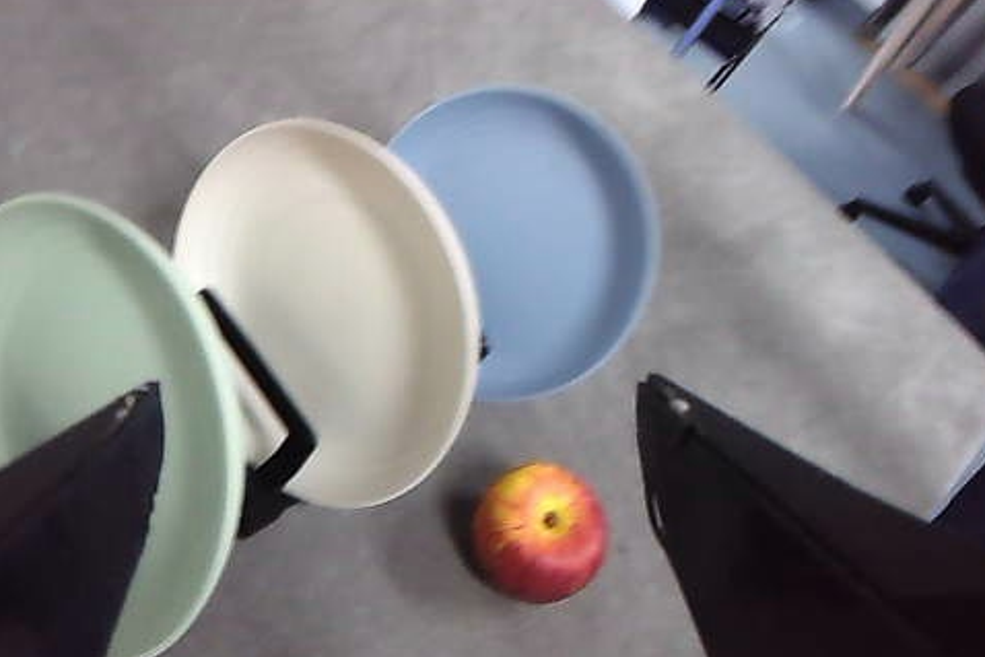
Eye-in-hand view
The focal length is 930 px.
TCP correction for the apple: Right: 0.074 m and down: 0.262 m
fingertip-to-green plate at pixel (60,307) lateral offset: Left: 0.157 m
TCP approach offset of the green plate: 0.283 m
tool tip to the apple along axis: 0.319 m
